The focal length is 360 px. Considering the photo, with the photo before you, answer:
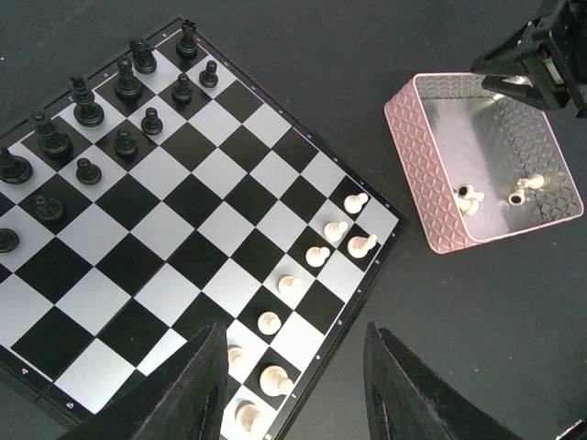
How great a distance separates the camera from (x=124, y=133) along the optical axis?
245 millimetres

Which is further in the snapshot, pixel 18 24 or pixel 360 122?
pixel 360 122

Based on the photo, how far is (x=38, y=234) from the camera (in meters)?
0.230

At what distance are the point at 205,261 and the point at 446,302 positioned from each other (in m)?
0.229

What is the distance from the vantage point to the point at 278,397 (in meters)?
0.252

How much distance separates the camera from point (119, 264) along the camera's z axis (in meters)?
0.241

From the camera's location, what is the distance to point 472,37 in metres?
0.473

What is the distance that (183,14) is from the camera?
0.332 meters

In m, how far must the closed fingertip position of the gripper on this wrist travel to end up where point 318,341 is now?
0.187

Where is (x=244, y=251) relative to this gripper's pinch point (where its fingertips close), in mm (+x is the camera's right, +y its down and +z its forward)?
(-39, -11, 177)

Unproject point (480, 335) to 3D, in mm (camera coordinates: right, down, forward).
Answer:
(178, 109, 344)

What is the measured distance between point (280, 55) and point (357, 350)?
0.286 m

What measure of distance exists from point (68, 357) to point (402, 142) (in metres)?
0.332

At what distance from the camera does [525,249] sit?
396mm

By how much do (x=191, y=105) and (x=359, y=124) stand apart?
167mm

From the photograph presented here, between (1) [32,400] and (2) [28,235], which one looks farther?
(2) [28,235]

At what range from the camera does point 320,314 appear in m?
0.279

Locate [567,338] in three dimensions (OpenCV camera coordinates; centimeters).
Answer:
(29.2, 12.5, 38.1)

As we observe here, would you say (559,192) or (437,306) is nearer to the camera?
(437,306)

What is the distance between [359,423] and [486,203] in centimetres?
26.3

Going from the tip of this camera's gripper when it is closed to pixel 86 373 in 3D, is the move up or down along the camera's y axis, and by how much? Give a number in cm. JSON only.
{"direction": "down", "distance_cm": 6.0}

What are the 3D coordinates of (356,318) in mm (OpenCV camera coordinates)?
(49, 77, 289)

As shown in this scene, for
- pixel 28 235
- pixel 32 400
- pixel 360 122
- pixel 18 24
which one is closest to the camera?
pixel 32 400

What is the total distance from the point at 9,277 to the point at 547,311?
0.480 m

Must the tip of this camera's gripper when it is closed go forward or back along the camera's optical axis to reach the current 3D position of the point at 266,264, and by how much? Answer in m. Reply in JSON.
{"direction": "forward", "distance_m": 0.180}

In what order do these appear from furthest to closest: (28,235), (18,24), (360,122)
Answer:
(360,122) > (18,24) > (28,235)

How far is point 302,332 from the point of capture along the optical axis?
270mm
